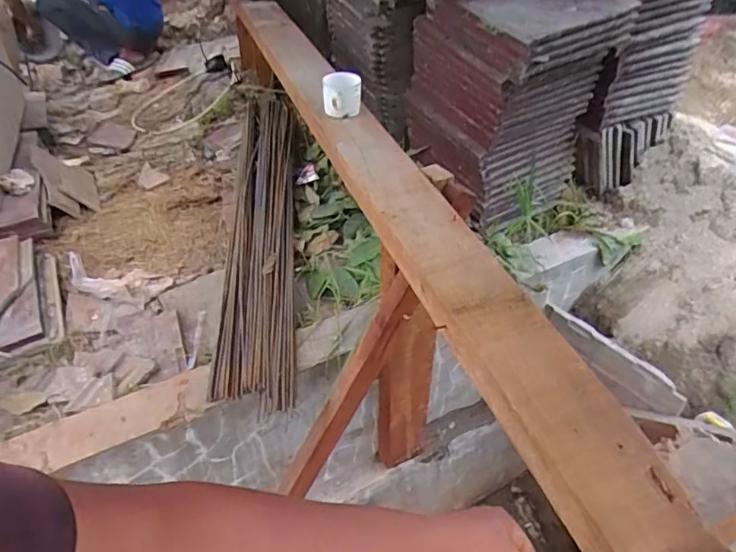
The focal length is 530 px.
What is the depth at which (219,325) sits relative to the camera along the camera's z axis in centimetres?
131.9

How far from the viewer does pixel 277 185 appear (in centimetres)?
175.0

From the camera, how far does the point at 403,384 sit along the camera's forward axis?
1.297 metres

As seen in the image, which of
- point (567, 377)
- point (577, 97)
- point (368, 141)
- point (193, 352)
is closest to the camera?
point (567, 377)

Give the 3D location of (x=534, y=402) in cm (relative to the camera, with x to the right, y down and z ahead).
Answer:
(19.0, 14.4, 60.3)

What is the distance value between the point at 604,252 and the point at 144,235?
4.400ft

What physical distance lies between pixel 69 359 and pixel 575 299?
1360mm

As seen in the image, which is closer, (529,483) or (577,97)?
(577,97)

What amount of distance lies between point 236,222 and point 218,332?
442mm

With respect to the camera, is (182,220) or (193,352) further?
(182,220)

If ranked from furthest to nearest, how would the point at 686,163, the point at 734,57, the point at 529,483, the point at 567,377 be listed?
the point at 734,57, the point at 529,483, the point at 686,163, the point at 567,377

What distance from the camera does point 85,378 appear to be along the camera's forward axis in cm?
115.9

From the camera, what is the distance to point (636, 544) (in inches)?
18.88

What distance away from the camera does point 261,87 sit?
2.130 metres

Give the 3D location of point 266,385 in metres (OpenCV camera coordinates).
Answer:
(-0.213, 0.229, 1.114)

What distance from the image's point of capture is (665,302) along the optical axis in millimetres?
1409

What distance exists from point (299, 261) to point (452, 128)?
23.23 inches

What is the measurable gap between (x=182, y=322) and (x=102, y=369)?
205 millimetres

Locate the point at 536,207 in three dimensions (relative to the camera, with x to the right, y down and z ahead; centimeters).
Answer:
(48.0, -19.4, 150.9)

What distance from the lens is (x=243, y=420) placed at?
117.3 cm

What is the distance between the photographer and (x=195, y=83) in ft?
8.038

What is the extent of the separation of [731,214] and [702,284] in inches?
8.72

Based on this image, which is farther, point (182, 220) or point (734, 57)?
point (734, 57)
